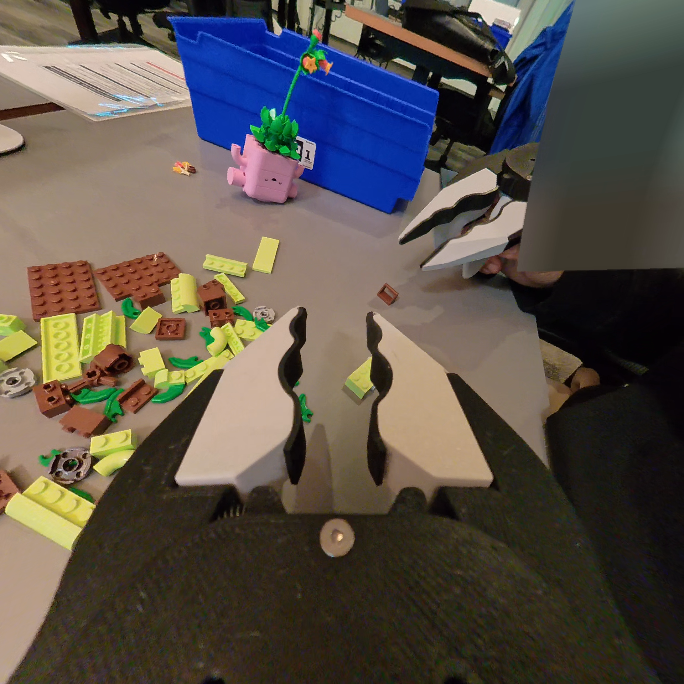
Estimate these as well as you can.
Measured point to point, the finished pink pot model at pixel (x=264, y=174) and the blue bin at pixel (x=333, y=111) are 0.10 metres apart.
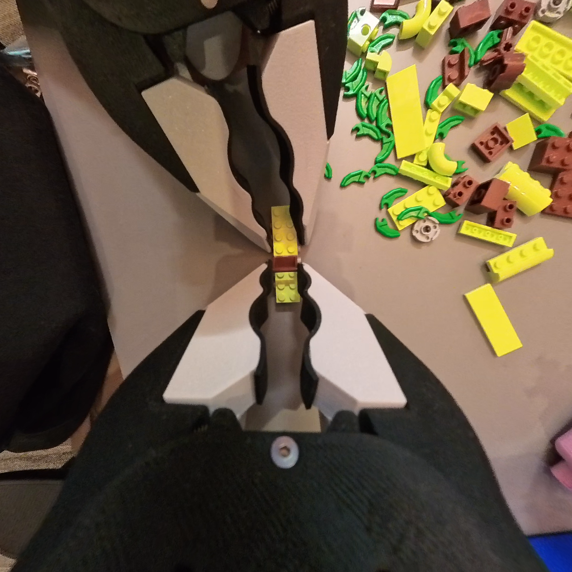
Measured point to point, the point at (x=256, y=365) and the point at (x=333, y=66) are 0.12 metres apart.
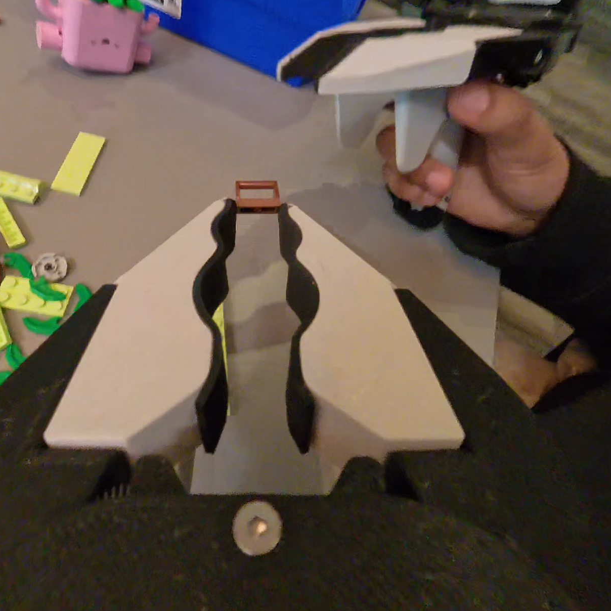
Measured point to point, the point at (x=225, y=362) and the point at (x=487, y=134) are 0.17 metres apart.
